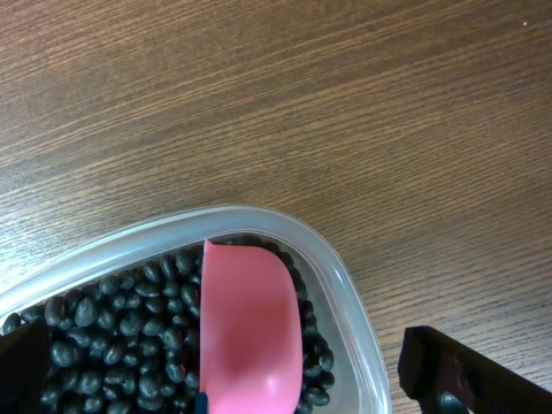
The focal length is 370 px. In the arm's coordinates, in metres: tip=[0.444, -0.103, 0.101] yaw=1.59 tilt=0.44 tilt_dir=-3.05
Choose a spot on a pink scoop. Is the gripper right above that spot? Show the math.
Pink scoop: pixel (251, 367)
Where the gripper would land: (234, 306)
Error right in the picture ~ 0.006 m
Error up in the picture ~ -0.020 m
Picture right, in the arm's axes = (cos(yaw), sin(yaw)) = (cos(1.59), sin(1.59)) = (-0.019, 1.000)
Picture up, in the arm's axes = (-sin(yaw), cos(yaw)) = (-1.000, -0.019)
Move = error right * picture right + error up * picture up = 0.006 * (-0.019, 1.000) + (-0.020) * (-1.000, -0.019) = (0.020, 0.006) m
New position = tip + move = (0.444, -0.103) + (0.020, 0.006) = (0.464, -0.097) m
Length of the move = sqrt(0.020**2 + 0.006**2) = 0.021 m
Lined up (within 0.02 m)? 0.021 >= 0.02, so no
